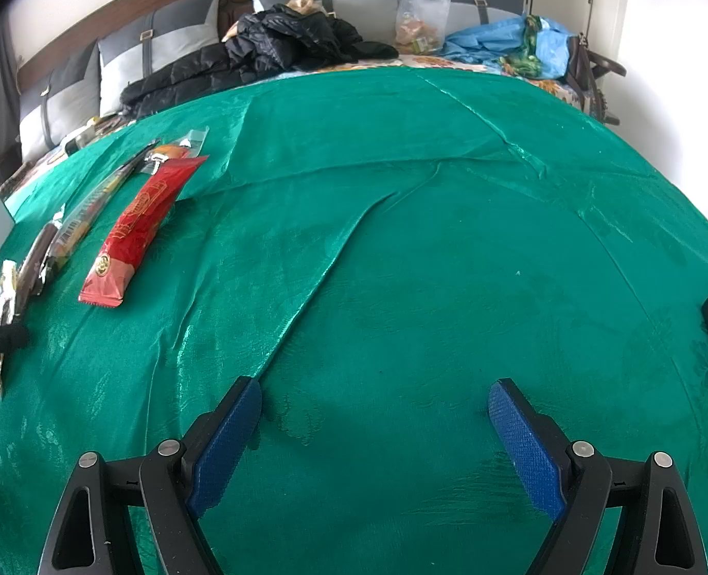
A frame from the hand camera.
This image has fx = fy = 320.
(1) In this picture, how far from the camera is the black jacket? Use a full sentence. Answer 'missing' if you can't see it.
Solution: Looking through the camera, the black jacket is about 66.8 centimetres away.
(2) How far away does the point at (x=455, y=406) sit from the point where this was shot? Use a full sentence.
Solution: The point at (x=455, y=406) appears at a camera distance of 10.6 centimetres.
(3) Which is further into the scene, the point at (x=479, y=195) or the point at (x=526, y=387)? Use a full sentence.
Solution: Checking the point at (x=479, y=195) against the point at (x=526, y=387), the farther from the camera turns out to be the point at (x=479, y=195).
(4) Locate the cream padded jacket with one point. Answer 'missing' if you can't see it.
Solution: missing
